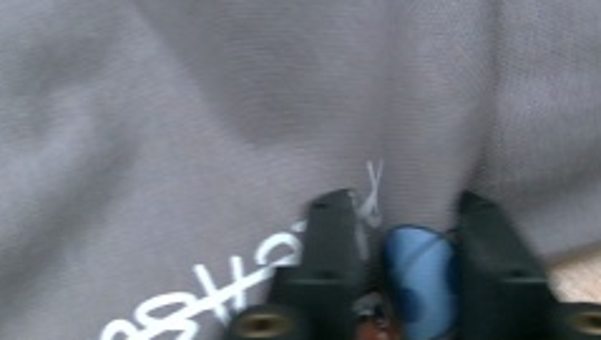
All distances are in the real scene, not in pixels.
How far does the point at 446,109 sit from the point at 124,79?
0.070 metres

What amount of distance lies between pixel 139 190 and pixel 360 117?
0.043 m

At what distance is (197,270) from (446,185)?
0.045m

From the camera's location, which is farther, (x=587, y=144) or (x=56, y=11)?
(x=56, y=11)

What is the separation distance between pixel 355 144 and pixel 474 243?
3.3cm

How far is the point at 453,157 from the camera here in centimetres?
8.9

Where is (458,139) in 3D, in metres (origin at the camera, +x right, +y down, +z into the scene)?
(0.026, -0.005, 0.089)

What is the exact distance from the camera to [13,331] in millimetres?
94

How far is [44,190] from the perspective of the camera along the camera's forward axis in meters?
0.103

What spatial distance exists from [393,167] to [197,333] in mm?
43

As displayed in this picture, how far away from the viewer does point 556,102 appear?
0.310ft

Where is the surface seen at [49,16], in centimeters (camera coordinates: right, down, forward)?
(-5.5, -3.4, 12.7)

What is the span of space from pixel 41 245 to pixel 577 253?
0.312 ft

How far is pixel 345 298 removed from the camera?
0.228 ft

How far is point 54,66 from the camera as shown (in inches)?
4.78

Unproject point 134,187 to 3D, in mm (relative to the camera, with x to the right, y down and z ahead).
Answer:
(-31, 3, 106)

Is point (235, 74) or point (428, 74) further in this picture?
point (235, 74)

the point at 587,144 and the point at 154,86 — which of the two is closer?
the point at 587,144

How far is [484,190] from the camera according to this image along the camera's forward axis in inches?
3.73

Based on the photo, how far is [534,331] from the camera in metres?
0.066

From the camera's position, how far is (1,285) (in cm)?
9.7
